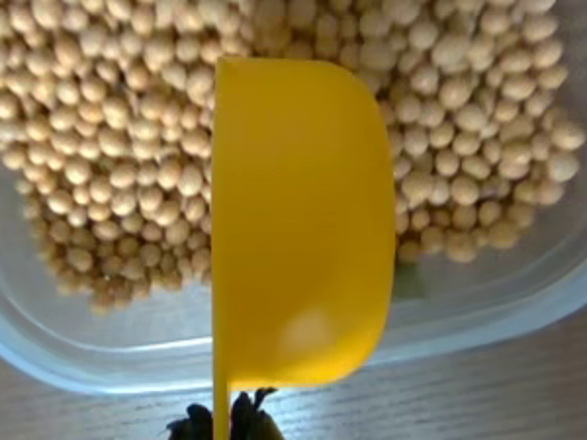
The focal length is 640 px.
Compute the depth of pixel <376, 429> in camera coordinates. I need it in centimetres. 24.8 cm
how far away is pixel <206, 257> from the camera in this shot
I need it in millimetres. 161 mm
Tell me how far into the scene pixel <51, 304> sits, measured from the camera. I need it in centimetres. 15.6 cm
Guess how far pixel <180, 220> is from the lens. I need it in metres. 0.161 m
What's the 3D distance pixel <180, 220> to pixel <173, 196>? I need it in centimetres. 0.6 cm
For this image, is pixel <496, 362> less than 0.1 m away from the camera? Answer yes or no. No
